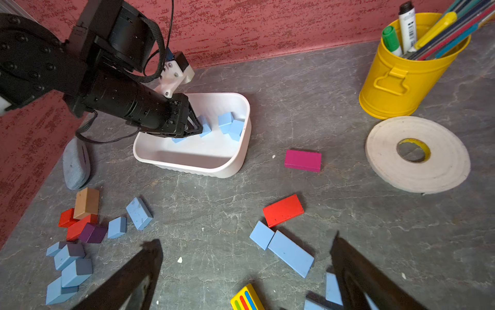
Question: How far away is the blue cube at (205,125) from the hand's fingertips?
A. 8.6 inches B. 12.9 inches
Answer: B. 12.9 inches

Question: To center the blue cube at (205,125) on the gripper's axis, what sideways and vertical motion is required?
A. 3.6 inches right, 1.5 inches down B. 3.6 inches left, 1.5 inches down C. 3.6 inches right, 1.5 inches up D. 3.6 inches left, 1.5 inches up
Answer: B. 3.6 inches left, 1.5 inches down

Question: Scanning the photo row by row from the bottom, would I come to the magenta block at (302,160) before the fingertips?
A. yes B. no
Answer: B. no

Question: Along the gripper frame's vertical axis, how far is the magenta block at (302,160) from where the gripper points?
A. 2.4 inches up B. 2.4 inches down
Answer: B. 2.4 inches down

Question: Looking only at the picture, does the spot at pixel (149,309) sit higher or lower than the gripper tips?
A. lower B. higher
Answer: A. lower

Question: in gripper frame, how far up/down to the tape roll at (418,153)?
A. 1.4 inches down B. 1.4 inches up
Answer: A. 1.4 inches down

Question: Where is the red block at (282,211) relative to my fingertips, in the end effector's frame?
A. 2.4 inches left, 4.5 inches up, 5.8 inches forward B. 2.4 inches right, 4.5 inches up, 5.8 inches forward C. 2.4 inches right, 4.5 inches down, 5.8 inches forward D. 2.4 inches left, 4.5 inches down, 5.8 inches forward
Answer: C. 2.4 inches right, 4.5 inches down, 5.8 inches forward

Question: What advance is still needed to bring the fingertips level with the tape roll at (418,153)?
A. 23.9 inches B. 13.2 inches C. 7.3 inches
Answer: C. 7.3 inches

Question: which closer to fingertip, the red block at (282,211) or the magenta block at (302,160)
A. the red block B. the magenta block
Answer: A. the red block

